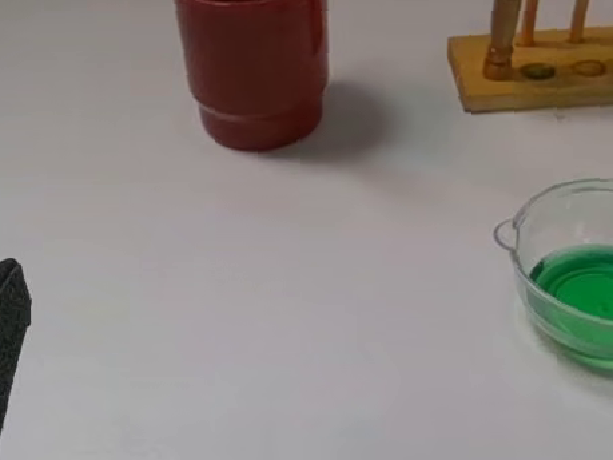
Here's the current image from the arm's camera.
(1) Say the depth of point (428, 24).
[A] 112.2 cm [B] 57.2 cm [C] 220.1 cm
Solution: B
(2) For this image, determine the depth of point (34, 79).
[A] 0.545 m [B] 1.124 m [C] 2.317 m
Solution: A
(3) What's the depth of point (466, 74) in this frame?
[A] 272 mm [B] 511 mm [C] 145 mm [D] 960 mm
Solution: B
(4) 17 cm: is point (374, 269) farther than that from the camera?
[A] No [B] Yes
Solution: B
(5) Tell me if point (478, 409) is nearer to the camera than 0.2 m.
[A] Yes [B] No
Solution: B
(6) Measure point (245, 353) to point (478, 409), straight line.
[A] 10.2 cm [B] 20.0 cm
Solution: A
